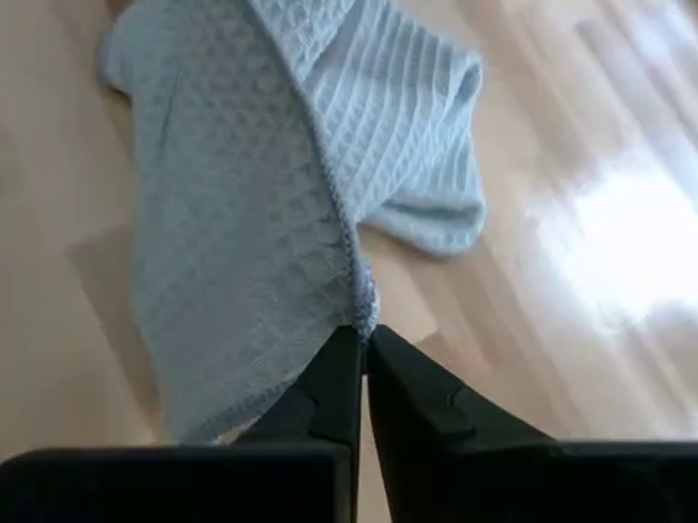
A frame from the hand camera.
1. Point x=287, y=416 is how far from the camera (metres)? Number only.
0.064
2. Tell me if point x=543, y=378 is farther away than point x=663, y=143.
no
3. Point x=572, y=189 and point x=672, y=55: which is further from the camera?
point x=672, y=55
4. nearer the camera? point x=418, y=371 or point x=668, y=297
point x=418, y=371
5. distance point x=672, y=55 and point x=418, y=371
[metres] Number only.
0.456
6. How far would I have to move to get from point x=663, y=143 to point x=572, y=189 in a straight line (metres)? Number only.
0.113
